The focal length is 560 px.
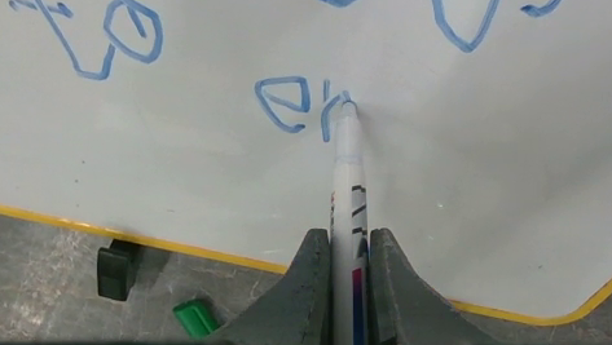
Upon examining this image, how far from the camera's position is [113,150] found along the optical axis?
21.8cm

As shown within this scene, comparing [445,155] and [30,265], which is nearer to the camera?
[445,155]

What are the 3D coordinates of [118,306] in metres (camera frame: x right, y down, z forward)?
(-0.091, 0.066, 0.281)

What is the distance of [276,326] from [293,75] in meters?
0.11

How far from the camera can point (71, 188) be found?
23.9cm

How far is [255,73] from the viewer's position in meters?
0.18

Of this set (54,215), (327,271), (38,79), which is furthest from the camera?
(54,215)

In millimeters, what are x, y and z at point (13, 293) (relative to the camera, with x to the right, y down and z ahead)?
(-139, 58, 280)

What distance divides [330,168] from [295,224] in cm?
3.9

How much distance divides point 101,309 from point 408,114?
0.19 meters

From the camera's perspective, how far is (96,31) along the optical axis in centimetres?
17.9

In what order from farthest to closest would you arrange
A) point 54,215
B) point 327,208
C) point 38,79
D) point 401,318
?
1. point 54,215
2. point 327,208
3. point 38,79
4. point 401,318

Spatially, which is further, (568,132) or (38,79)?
(38,79)

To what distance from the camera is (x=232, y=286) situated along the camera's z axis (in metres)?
0.28

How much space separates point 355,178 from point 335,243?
3.0 centimetres

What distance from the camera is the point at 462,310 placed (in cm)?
26.9

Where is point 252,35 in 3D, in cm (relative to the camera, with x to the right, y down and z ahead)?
(-1.5, -4.1, 17.0)

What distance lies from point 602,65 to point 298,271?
0.367 ft

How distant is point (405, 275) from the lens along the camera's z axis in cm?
10.6

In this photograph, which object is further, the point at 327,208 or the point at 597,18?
the point at 327,208

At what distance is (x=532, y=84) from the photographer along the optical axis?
0.17 meters

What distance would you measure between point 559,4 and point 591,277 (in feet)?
0.45

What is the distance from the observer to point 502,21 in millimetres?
152
